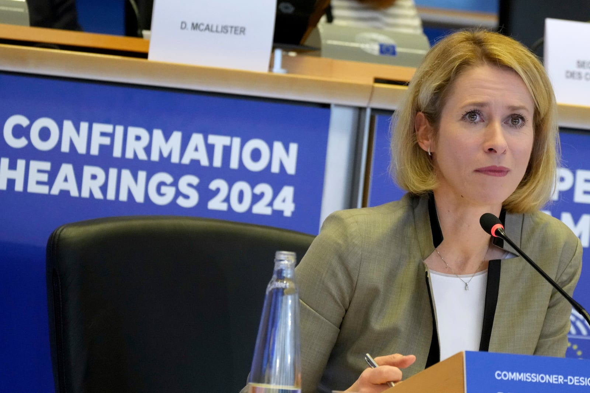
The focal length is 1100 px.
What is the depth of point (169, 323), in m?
1.44
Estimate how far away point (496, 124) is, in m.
1.49
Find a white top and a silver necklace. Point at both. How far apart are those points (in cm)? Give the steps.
White top: at (459, 311), depth ≈ 149.1 cm
Silver necklace: at (458, 275), depth ≈ 151.0 cm
Difference across the image ≈ 4.7 cm
Depth difference = 151.0 - 149.1 = 1.9 cm
Distance = √(difference across the image² + depth difference²) = √(4.7² + 1.9²) = 5.1 cm
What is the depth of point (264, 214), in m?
1.90
